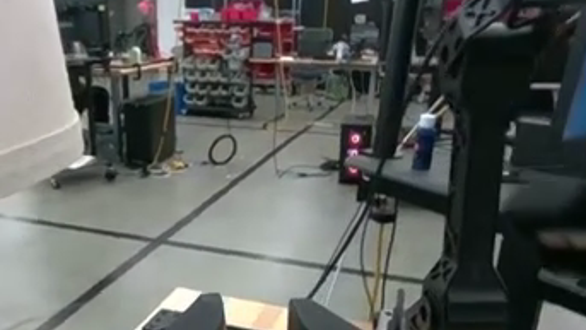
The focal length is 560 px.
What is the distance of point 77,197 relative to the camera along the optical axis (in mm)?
3893

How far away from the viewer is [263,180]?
450.4 cm

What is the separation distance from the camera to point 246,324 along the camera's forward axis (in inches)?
30.66

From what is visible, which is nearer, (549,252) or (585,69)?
(549,252)

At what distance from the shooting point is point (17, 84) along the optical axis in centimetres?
18.2

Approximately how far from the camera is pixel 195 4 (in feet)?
18.552

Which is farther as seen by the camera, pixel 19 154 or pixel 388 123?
pixel 388 123

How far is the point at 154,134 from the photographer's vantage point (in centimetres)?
460.3

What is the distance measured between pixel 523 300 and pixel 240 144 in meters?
4.633

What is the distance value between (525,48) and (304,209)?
132.77 inches

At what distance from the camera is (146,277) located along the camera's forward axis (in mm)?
2781

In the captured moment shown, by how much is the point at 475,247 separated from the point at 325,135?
5157 mm

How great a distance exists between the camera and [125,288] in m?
2.646

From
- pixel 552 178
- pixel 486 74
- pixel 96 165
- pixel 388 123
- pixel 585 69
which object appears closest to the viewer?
pixel 486 74

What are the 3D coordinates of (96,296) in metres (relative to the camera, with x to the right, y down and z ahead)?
(-0.960, 0.640, 2.551)

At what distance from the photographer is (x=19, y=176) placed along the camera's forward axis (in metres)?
0.177

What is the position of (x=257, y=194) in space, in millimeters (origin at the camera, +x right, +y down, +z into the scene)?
(-284, 223, 4191)

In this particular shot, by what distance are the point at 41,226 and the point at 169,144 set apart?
1.673m

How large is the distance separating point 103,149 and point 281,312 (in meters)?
4.084

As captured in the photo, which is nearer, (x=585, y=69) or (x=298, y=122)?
(x=585, y=69)

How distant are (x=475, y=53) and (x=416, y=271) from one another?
95.40 inches

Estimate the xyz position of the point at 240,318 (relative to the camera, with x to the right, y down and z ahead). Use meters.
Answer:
(-0.079, 0.226, 0.795)

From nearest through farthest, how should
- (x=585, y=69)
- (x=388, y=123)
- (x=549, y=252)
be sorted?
(x=549, y=252)
(x=585, y=69)
(x=388, y=123)
